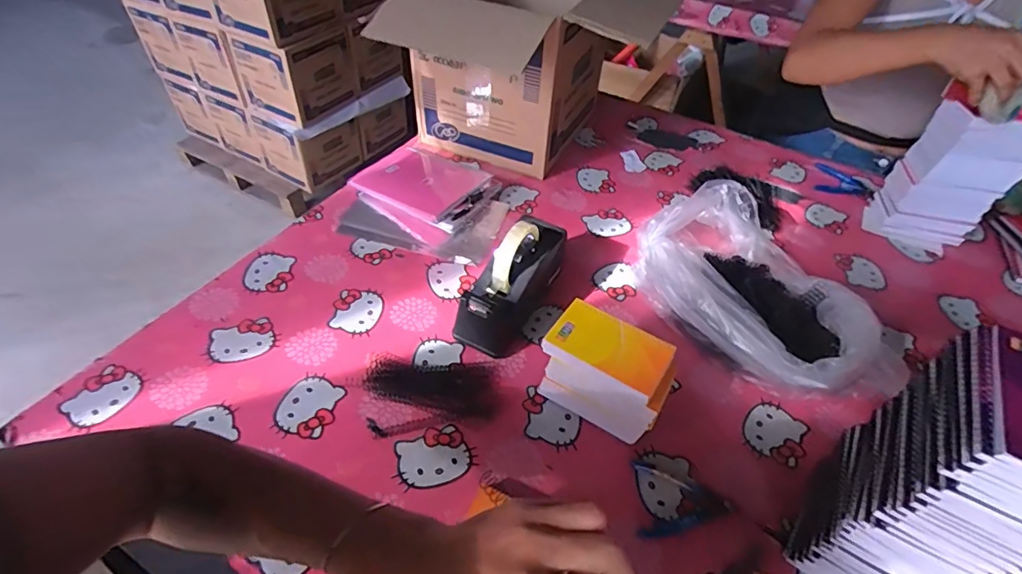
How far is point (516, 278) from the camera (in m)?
0.674
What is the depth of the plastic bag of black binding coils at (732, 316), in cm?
74.1
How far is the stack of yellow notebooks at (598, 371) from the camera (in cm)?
61.1
